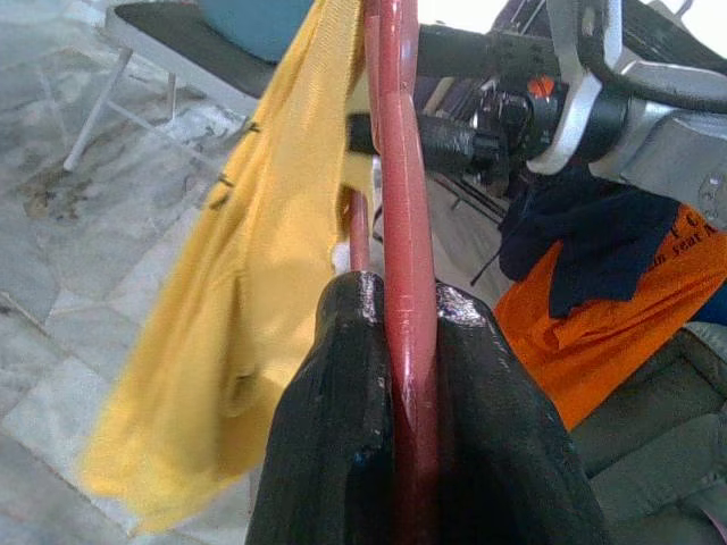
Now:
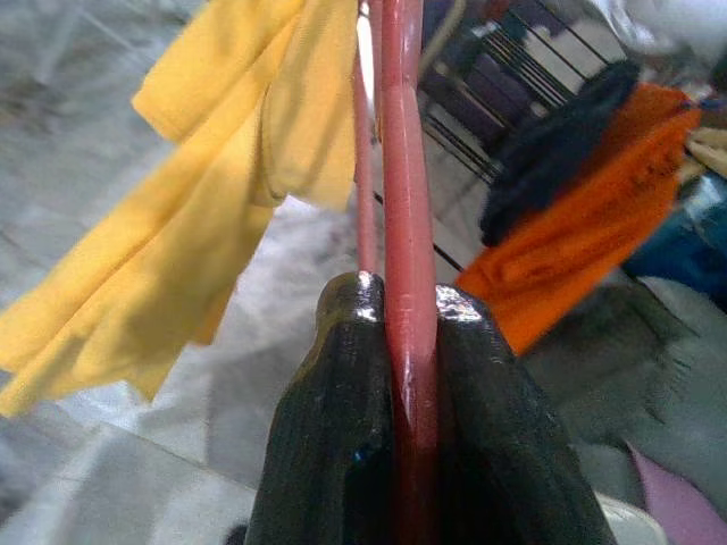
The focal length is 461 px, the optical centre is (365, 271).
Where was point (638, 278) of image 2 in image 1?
[687, 327]
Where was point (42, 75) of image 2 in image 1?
[68, 161]
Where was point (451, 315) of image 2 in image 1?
on the gripper
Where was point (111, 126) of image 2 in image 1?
[136, 205]
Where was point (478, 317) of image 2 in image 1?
on the gripper
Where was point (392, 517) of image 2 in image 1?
on the gripper
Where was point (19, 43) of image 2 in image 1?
[48, 133]
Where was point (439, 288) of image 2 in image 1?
on the gripper
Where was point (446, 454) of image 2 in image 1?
on the gripper
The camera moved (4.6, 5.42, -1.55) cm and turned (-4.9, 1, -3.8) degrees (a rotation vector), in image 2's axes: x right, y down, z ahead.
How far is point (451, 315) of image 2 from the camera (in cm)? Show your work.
Same point in image 1: it moves with the camera, so can't triangulate
Estimated depth ~ 7.5 cm
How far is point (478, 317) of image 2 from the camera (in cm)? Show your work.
Same point in image 1: it moves with the camera, so can't triangulate
Estimated depth ~ 7.5 cm
